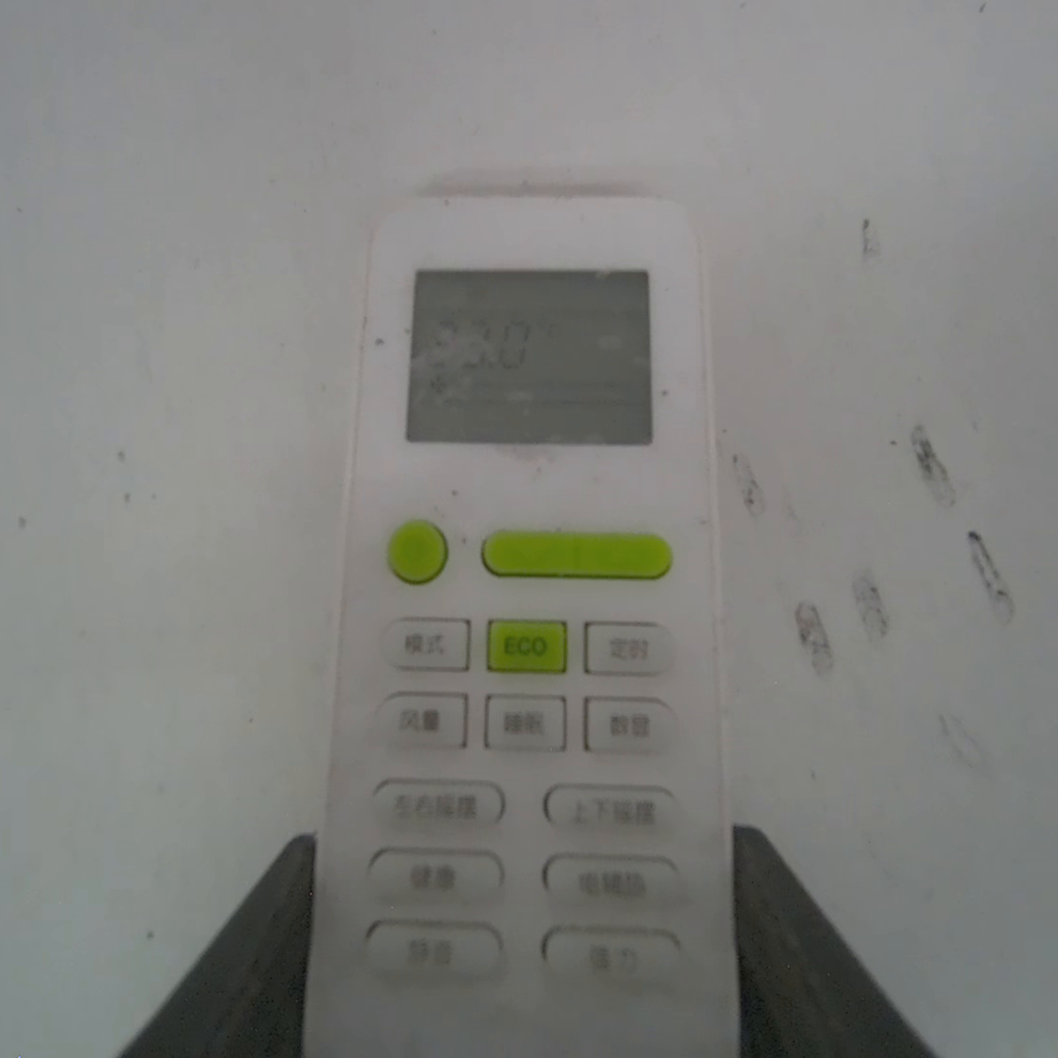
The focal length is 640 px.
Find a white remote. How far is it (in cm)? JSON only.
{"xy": [527, 504], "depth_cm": 9.1}
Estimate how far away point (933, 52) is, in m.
0.123
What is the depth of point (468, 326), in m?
0.098
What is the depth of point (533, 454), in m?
0.093
